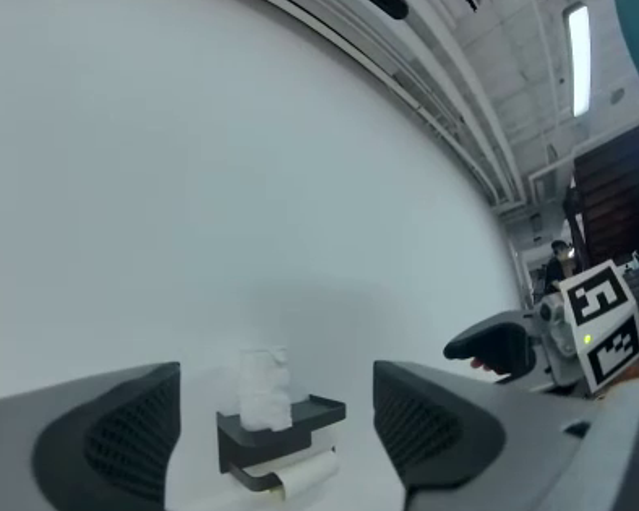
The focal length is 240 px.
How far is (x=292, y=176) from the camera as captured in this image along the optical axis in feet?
1.75

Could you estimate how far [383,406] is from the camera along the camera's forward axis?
8.6 cm

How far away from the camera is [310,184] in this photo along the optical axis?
56.5 cm

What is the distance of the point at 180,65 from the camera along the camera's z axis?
0.40 meters

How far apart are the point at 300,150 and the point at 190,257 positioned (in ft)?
1.30

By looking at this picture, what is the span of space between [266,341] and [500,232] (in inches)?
142.60

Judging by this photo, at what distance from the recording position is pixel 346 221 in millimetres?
617

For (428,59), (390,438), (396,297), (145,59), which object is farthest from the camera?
(428,59)

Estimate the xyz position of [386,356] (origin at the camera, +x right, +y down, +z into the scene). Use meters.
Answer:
(0.169, 0.246, 0.580)

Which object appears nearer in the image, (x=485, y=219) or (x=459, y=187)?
(x=459, y=187)

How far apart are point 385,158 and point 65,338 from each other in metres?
1.05

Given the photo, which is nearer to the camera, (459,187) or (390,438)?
(390,438)

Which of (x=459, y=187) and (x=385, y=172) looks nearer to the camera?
(x=385, y=172)

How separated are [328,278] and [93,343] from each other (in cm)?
42.3

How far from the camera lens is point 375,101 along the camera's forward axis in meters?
1.12

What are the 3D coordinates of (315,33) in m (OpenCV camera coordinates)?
(0.021, -1.137, 0.986)

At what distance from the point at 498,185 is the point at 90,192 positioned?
3.52 meters

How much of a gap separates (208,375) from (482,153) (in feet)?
8.75

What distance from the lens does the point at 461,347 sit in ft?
0.88

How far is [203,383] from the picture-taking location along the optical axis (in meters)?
0.29

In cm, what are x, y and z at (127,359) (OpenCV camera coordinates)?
(-23.5, 13.5, 23.5)

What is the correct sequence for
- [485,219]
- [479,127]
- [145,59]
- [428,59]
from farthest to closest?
[485,219] → [479,127] → [428,59] → [145,59]

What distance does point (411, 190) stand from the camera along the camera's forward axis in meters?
1.00
